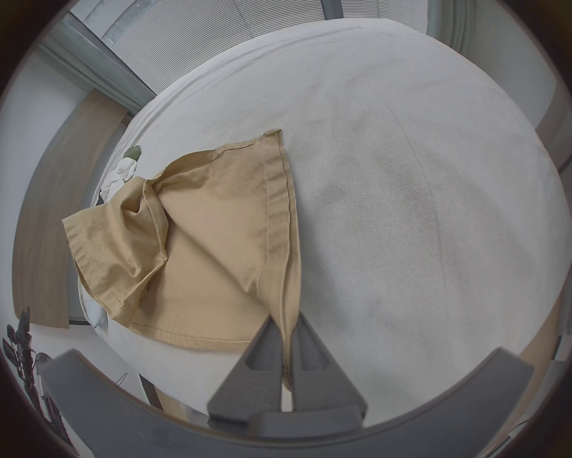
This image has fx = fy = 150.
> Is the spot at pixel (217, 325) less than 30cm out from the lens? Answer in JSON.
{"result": true}
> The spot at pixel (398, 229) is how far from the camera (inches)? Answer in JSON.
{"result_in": 4.5}
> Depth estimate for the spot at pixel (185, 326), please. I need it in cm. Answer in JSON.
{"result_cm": 13.9}
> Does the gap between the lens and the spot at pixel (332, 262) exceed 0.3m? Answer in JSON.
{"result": false}
